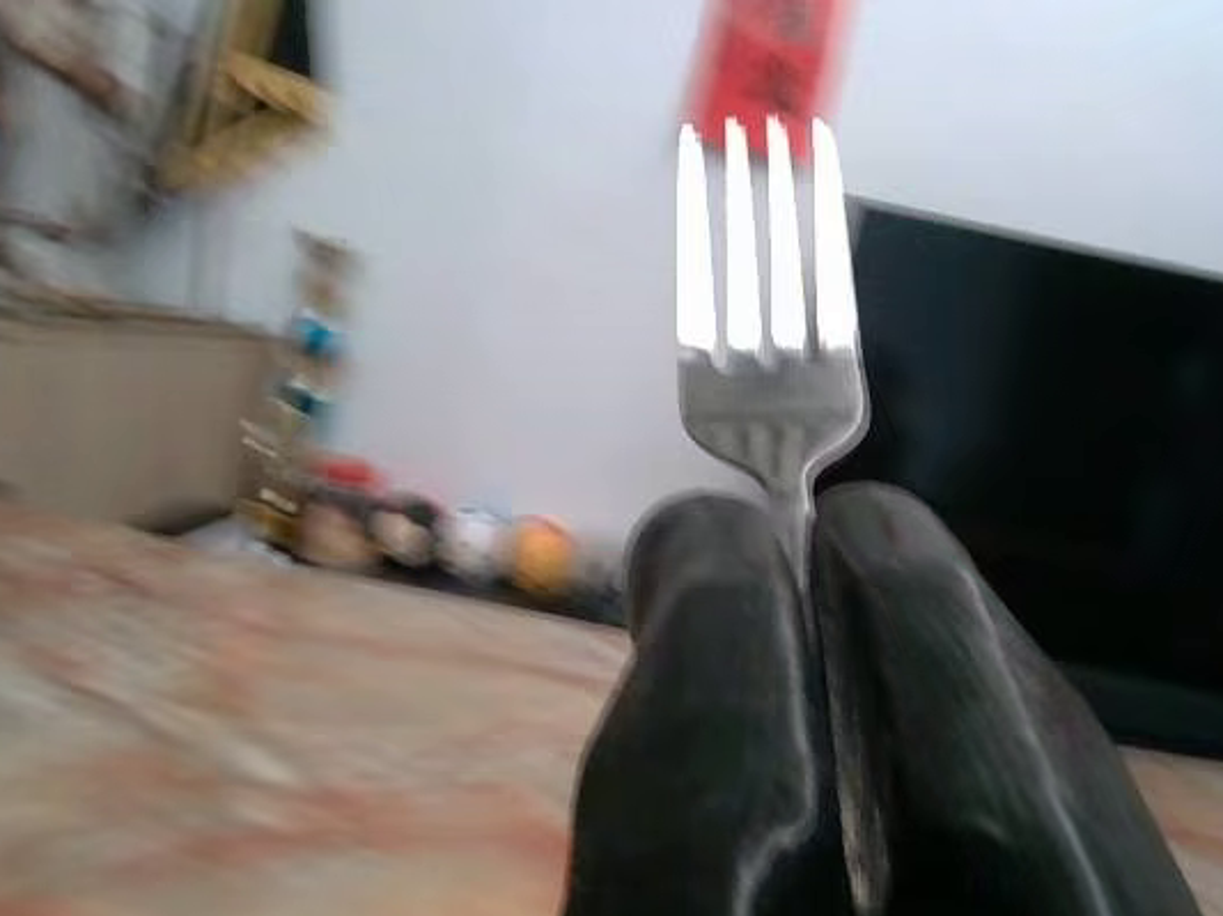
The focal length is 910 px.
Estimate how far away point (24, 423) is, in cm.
91.3
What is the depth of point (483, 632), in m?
0.80
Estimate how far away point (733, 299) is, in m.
0.12
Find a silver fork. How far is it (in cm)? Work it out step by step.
Location: (774, 396)
Endpoints: (681, 357), (857, 350)
Apparent span = sqrt((857 - 681)^2 + (357 - 350)^2) = 176 px
Actual span: about 2.3 cm
Distance from the camera = focal length * actual span / apparent span = 910 * 2.3 / 176 = 11.9 cm
